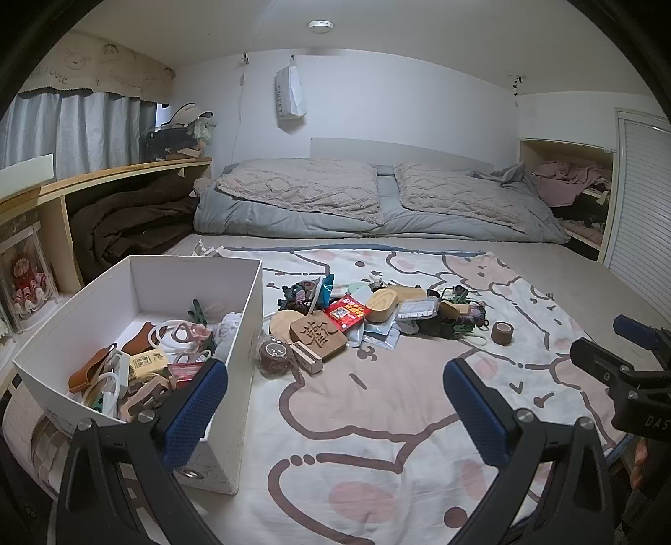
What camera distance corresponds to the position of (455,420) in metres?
0.252

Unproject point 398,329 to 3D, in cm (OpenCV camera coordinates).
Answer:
(11.1, 7.0, 42.7)

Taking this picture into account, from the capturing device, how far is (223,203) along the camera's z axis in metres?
0.881

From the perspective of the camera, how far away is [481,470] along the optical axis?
7.17 inches

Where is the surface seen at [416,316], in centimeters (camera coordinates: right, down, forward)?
(13.8, 4.7, 40.9)

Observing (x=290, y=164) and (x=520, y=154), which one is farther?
(x=520, y=154)

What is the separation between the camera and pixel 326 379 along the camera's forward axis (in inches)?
12.99

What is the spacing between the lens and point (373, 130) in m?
1.194

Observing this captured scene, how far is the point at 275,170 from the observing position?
1.007 meters

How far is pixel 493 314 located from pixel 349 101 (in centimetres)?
125.0

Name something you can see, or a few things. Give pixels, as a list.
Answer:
- white shoebox [248, 310]

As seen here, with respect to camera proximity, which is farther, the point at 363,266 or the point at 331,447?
the point at 363,266

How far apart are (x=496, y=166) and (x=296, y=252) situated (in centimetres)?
148.9

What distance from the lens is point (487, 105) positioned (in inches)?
43.38

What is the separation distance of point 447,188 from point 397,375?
3.355 ft

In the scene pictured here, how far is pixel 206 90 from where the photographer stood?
3.251 ft

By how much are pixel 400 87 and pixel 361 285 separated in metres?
1.254

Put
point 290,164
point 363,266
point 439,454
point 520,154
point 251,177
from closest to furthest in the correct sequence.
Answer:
point 439,454 → point 363,266 → point 251,177 → point 290,164 → point 520,154
